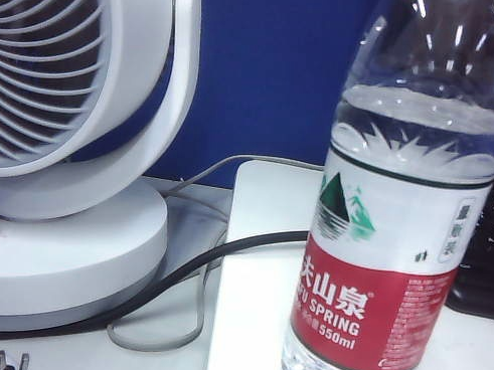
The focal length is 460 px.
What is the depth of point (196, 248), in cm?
44.4
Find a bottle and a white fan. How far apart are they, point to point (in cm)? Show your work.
Bottle: at (425, 116), depth ≈ 15.5 cm
White fan: at (22, 70), depth ≈ 26.2 cm
Offset across the image ≈ 19.2 cm
Depth offset = 26.2 − 15.5 = 10.7 cm
Distance = √(offset across the image² + depth offset²) = √(19.2² + 10.7²) = 22.0 cm
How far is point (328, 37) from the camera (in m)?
0.482
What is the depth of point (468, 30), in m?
0.150
